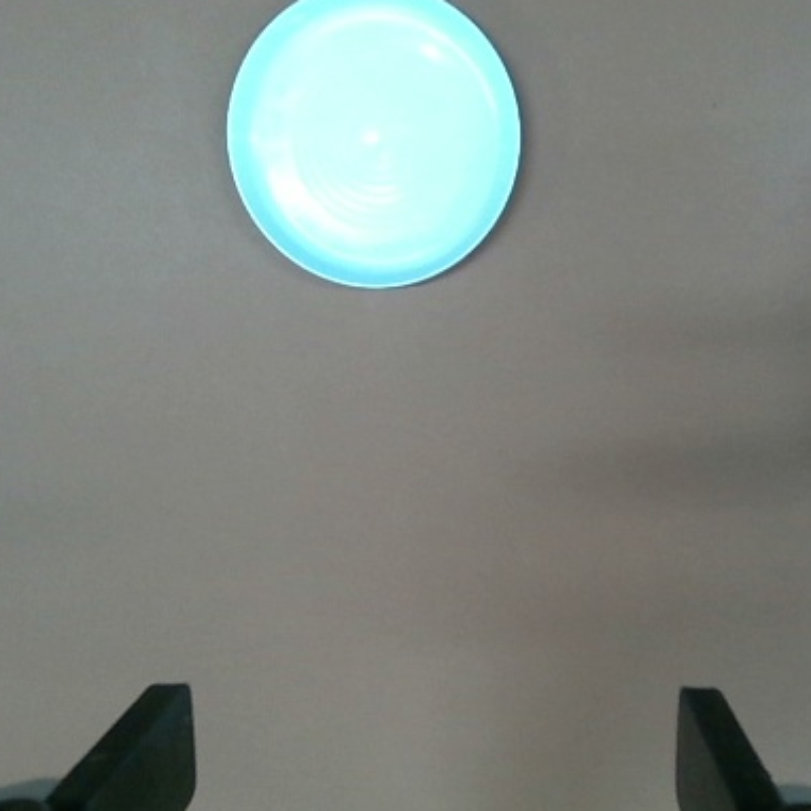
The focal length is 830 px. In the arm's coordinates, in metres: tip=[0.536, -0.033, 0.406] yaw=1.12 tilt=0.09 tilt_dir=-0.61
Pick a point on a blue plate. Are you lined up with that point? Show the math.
Blue plate: pixel (374, 128)
Going straight down, the gripper lands at: (480, 410)
Gap right in the image ~ -0.065 m
Gap up in the image ~ 0.186 m
Image right, in the arm's axes = (cos(yaw), sin(yaw)) = (cos(1.12), sin(1.12)) = (0.436, 0.900)
Image up, in the arm's axes = (-sin(yaw), cos(yaw)) = (-0.900, 0.436)
Move = gap right * image right + gap up * image up = -0.065 * (0.436, 0.900) + 0.186 * (-0.900, 0.436) = (-0.196, 0.023) m
Goal = tip + move = (0.536, -0.033) + (-0.196, 0.023) = (0.340, -0.010) m
Length of the move = sqrt((-0.196)**2 + 0.023**2) = 0.197 m
Lined up (within 0.02 m)? 0.197 >= 0.02, so no
